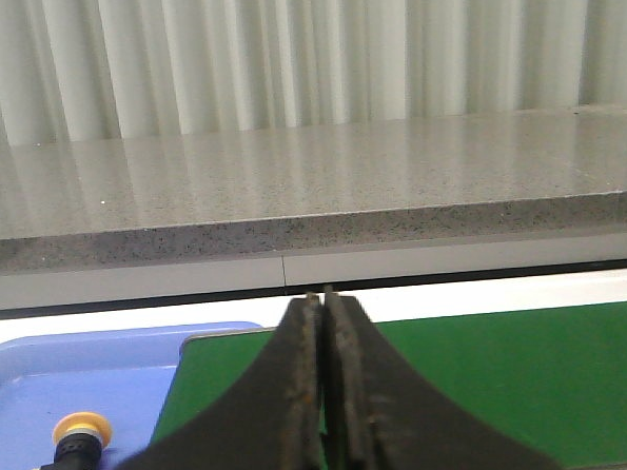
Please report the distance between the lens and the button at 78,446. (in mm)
351
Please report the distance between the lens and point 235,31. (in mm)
1013
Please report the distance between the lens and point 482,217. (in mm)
569
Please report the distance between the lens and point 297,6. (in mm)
1016
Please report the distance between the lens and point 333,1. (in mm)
1000
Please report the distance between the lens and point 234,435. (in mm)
64
